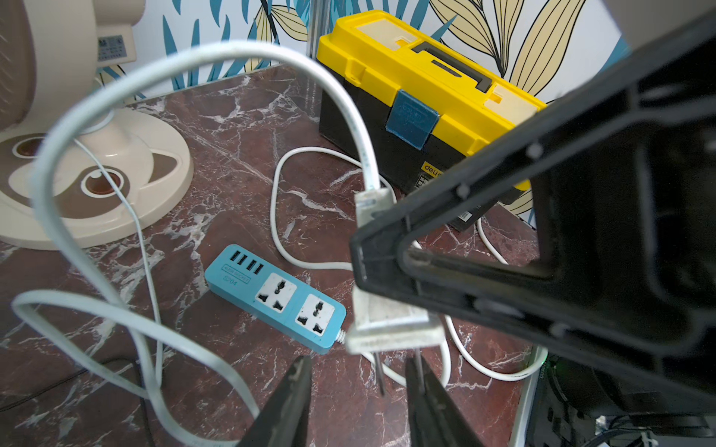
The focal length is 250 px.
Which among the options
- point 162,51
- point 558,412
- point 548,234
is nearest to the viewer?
point 548,234

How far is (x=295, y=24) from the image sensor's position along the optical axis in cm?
61.6

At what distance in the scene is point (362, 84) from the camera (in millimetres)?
365

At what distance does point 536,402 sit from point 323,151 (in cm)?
46.3

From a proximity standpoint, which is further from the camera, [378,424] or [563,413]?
[563,413]

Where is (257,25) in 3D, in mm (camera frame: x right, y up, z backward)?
(-218, 400, -543)

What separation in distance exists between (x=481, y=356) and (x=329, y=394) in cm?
20.5

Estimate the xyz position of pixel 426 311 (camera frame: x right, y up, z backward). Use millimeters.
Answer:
(19, -23, -69)

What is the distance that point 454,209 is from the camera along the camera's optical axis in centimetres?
6.2

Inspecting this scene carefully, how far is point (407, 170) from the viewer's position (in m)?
0.423

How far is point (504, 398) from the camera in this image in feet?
1.022

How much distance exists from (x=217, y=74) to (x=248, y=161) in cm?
26.4

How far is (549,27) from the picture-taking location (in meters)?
0.392

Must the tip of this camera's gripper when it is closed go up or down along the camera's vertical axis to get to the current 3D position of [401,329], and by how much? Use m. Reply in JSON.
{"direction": "up", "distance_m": 0.023}

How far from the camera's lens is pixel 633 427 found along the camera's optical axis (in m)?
0.303

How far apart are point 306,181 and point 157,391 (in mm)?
301

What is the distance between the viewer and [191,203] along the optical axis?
34.7cm

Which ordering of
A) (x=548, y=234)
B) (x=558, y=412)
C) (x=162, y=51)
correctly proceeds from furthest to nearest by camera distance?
(x=162, y=51) → (x=558, y=412) → (x=548, y=234)

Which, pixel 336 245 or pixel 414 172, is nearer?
pixel 336 245

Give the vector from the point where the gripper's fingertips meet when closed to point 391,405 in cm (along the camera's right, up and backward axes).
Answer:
(3.8, -13.9, -18.2)

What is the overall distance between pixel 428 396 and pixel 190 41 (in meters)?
0.629

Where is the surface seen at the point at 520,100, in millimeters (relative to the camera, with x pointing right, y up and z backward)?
(244, 172, -376)

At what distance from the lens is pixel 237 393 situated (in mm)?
249

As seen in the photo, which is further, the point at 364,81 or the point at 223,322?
the point at 364,81

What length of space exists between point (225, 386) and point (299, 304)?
0.328 feet

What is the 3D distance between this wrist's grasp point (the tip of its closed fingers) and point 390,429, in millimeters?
233

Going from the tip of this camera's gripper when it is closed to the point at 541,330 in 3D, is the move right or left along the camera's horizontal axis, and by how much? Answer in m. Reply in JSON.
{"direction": "right", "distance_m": 0.042}
